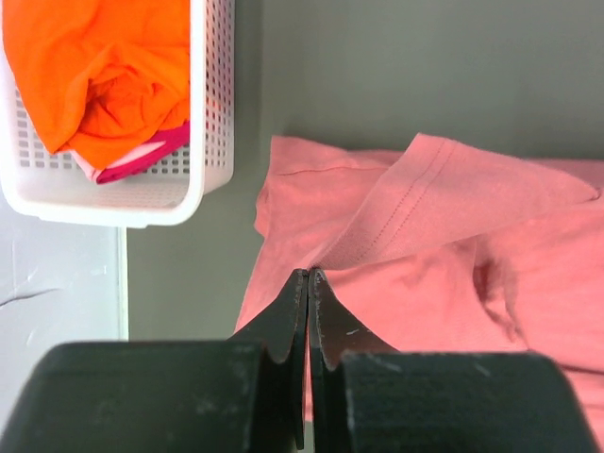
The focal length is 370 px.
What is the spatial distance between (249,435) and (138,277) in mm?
481

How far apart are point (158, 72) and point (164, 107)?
0.041m

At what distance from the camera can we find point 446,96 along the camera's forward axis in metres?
0.311

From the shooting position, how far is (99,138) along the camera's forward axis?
37.1cm

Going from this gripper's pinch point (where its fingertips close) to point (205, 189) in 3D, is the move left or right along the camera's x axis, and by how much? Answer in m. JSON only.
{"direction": "left", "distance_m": 0.090}

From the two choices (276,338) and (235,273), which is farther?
(235,273)

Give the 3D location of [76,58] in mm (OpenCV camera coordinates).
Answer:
(-216, -158, 341)

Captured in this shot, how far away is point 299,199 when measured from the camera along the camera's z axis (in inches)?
13.62

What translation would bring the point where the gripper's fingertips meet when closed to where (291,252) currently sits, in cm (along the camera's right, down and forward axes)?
(-1.5, 0.4, 18.2)

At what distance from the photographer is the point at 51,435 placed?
0.097ft

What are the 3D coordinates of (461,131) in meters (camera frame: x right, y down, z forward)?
(0.131, -0.081, 0.310)

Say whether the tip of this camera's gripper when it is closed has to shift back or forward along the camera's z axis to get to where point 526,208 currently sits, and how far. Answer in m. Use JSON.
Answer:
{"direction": "forward", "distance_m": 0.050}

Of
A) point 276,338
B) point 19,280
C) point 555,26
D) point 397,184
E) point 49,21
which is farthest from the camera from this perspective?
point 19,280

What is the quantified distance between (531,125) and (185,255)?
37.0 cm

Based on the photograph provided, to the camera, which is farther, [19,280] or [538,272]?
[19,280]

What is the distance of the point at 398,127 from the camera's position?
12.94 inches

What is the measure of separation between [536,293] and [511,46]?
199 millimetres

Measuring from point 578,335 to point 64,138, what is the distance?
0.488m

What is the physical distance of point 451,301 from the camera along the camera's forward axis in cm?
31.3

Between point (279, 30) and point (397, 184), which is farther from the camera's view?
point (279, 30)

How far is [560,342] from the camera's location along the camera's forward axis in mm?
292

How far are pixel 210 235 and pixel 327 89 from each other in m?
0.201

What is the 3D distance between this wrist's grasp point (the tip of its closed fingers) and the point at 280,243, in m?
0.195

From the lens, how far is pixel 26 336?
43.3cm

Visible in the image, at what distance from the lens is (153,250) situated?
17.75 inches

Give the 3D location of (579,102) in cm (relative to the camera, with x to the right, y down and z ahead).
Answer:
(20.8, -9.5, 27.8)

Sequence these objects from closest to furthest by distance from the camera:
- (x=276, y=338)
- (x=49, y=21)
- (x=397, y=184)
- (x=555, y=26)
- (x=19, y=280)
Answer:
(x=276, y=338) < (x=397, y=184) < (x=555, y=26) < (x=49, y=21) < (x=19, y=280)
